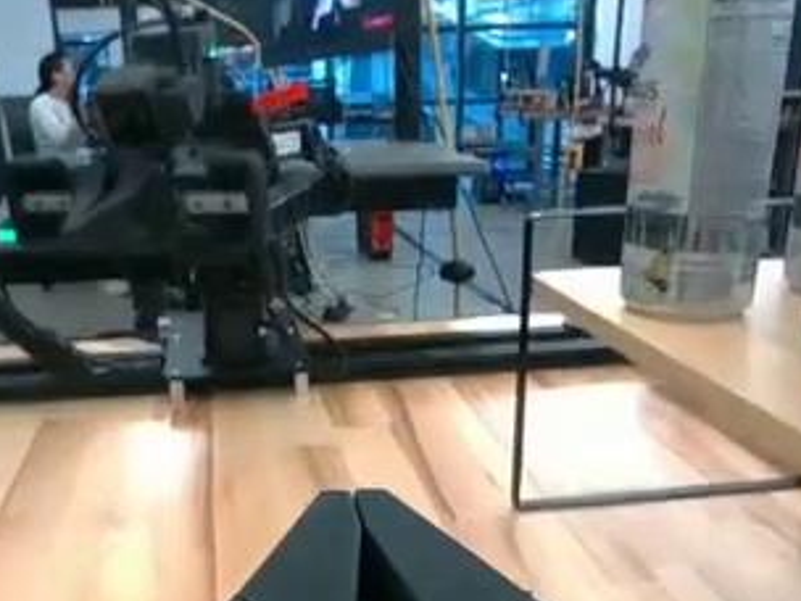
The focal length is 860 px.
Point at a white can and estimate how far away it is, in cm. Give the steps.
Location: (712, 54)
Edge pixels: (634, 114), (775, 132)
Apparent size = sqrt((775 - 634)**2 + (132 - 114)**2) = 142 px
Actual size ~ 5.7 cm
Distance = focal length * actual size / apparent size = 860 * 5.7 / 142 = 34.5 cm
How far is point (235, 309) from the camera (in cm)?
73.4
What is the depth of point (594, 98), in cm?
548.0
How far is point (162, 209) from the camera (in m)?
0.561
